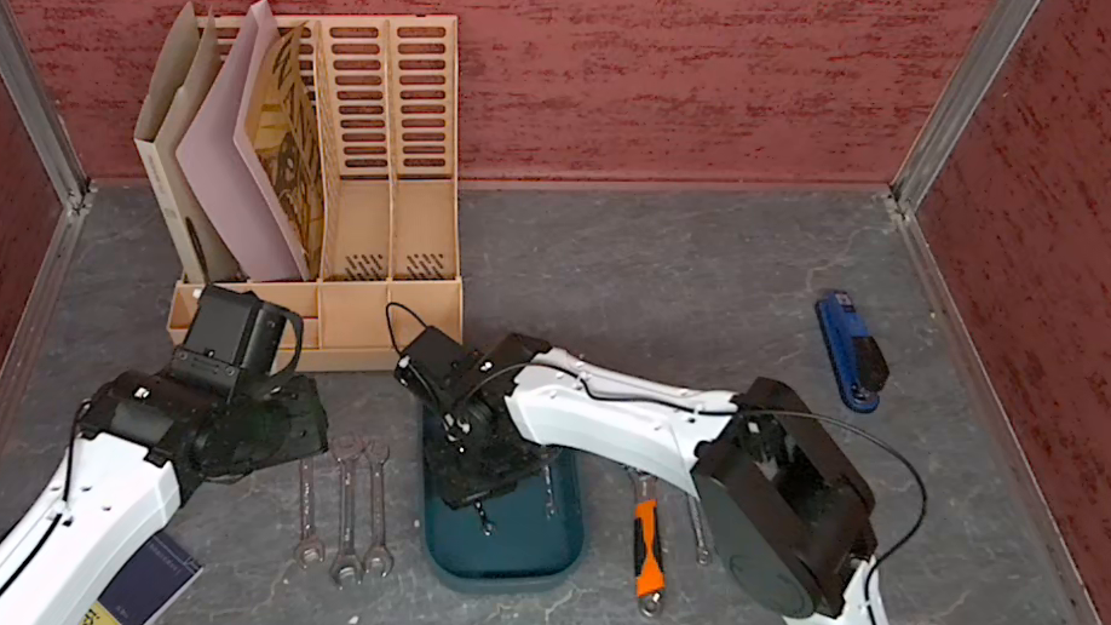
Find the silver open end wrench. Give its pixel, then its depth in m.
(379, 556), 0.897 m
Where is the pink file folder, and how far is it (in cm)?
(235, 196), 95.0 cm
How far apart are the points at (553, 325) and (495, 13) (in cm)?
38.4
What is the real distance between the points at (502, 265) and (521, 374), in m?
0.470
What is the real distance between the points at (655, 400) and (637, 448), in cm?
3.8
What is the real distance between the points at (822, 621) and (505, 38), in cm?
74.7
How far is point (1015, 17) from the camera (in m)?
1.029
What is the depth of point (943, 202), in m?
1.213
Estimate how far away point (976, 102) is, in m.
1.123
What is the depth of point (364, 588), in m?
0.878
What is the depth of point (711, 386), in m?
1.032
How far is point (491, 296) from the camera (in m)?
1.114
